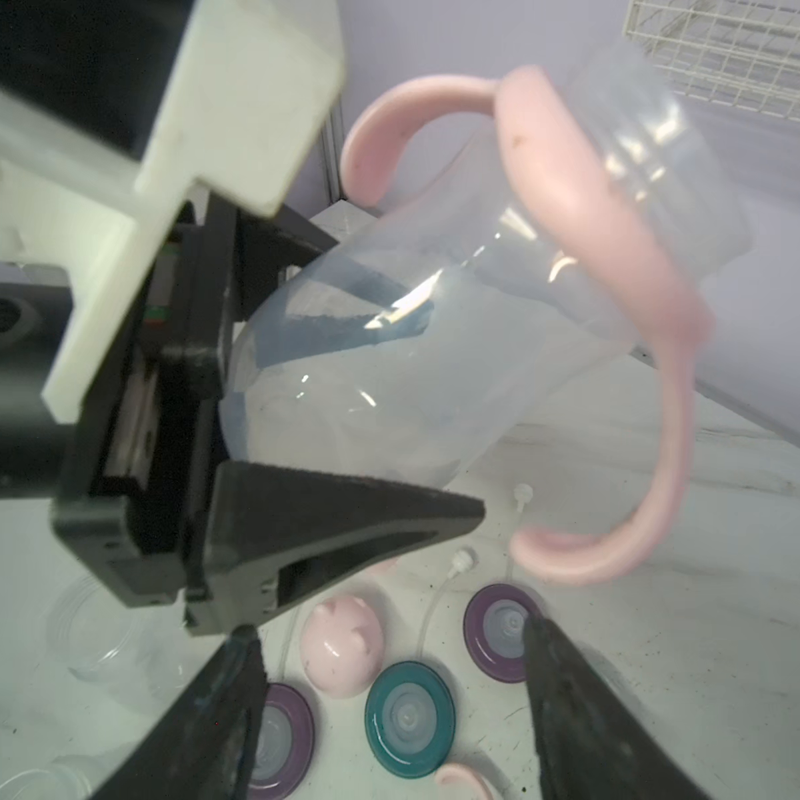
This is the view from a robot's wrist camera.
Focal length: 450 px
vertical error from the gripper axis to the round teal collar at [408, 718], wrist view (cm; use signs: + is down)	25.4
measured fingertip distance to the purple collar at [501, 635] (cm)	31.2
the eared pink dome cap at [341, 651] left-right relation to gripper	left
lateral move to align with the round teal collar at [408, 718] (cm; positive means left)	-1.3
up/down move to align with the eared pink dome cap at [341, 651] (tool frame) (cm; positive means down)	22.4
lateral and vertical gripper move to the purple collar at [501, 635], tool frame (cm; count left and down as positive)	-8.9, 23.9
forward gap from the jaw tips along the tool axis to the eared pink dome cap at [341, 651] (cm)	15.5
